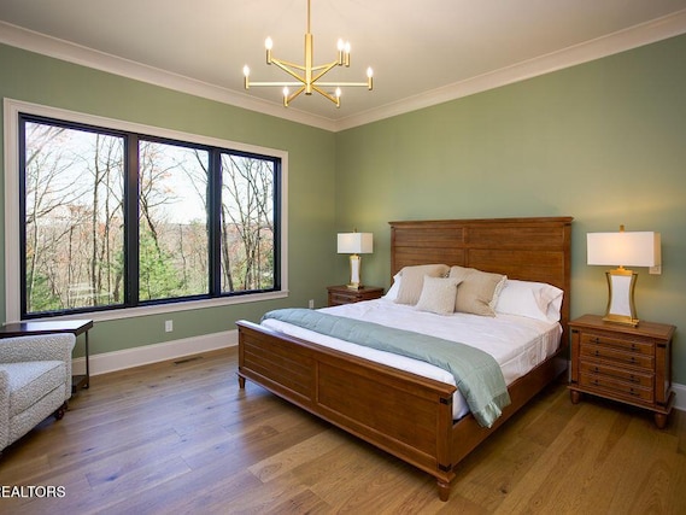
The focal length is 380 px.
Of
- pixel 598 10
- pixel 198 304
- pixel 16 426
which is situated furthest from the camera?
pixel 198 304

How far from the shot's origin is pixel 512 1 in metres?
2.66

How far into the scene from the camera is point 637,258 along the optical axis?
8.88 ft

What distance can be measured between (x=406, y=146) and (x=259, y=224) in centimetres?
205

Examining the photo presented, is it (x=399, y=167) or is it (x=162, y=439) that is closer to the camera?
(x=162, y=439)

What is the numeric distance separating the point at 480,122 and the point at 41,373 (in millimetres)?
4268

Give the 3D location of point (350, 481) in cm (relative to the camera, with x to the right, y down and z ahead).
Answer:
(4, 120, 205)

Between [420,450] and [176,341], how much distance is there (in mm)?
2984

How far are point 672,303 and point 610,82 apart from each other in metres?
1.83

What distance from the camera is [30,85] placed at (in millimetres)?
3148

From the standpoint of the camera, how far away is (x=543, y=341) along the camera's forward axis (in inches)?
116

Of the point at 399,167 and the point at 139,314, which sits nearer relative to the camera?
the point at 139,314

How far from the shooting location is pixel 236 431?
8.42ft

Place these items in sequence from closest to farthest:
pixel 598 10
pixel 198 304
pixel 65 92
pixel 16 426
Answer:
1. pixel 16 426
2. pixel 598 10
3. pixel 65 92
4. pixel 198 304

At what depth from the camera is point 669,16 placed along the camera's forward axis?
283 cm

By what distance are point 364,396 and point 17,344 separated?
92.9 inches

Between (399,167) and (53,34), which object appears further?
(399,167)

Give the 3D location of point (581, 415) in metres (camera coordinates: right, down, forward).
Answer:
(1.74, 1.15, 2.81)

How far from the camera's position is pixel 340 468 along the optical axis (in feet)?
7.11

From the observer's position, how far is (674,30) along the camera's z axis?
2877 mm

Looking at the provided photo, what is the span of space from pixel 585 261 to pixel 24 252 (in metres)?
4.78

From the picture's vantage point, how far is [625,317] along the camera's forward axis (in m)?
2.90

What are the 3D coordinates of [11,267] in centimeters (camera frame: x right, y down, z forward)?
(-270, 8, 310)
